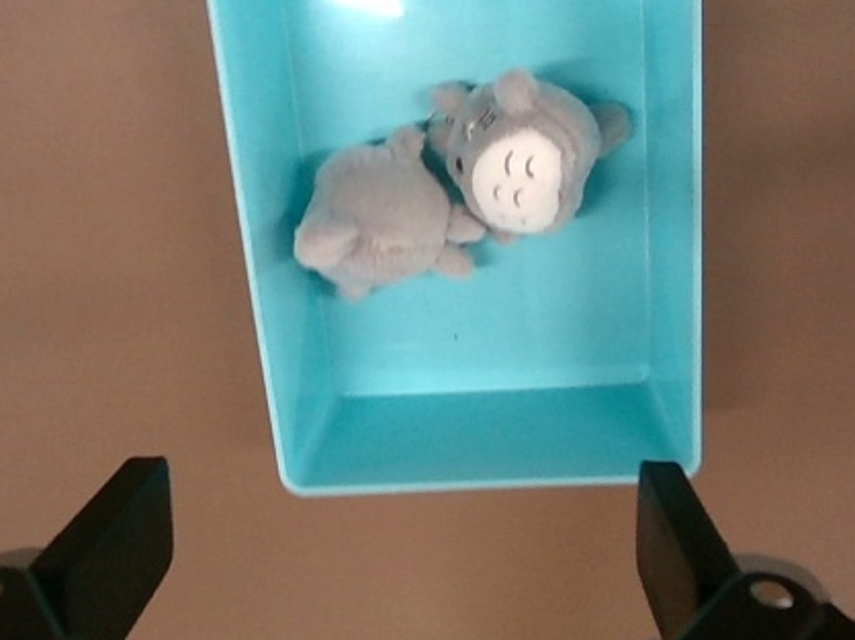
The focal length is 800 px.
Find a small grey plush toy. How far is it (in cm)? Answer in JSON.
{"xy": [381, 223], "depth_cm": 44.7}
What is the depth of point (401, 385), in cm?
55.3
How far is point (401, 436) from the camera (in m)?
0.507
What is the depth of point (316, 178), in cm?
51.7
